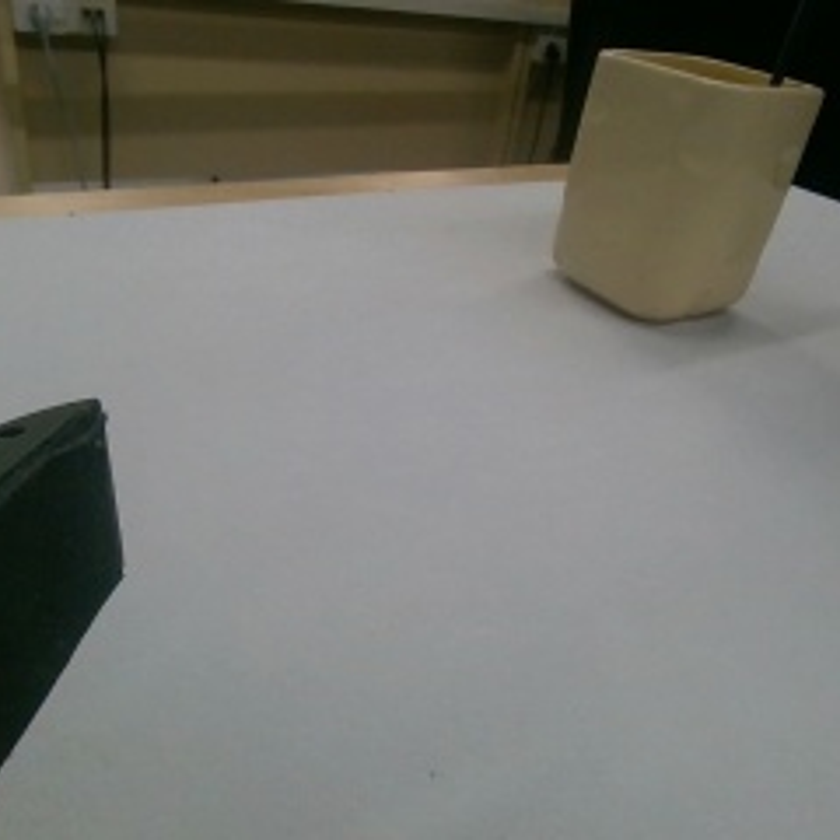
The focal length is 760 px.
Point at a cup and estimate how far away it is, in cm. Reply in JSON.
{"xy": [694, 131], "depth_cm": 32.1}
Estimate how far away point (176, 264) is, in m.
0.36
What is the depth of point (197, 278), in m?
0.35
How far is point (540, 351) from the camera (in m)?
0.33
